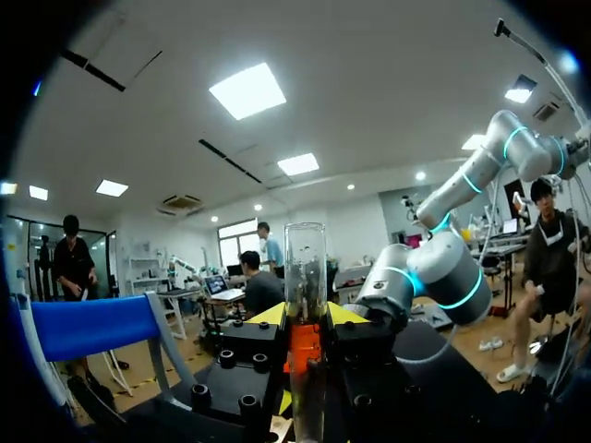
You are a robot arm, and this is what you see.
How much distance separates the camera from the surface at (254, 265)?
6.0 ft
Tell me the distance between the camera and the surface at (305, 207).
18.2 ft
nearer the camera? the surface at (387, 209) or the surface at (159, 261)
The surface at (159, 261)
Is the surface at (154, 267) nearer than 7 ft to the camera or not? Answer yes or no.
No
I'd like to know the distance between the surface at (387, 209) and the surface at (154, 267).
20.8 ft
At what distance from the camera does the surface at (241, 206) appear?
15.0 ft
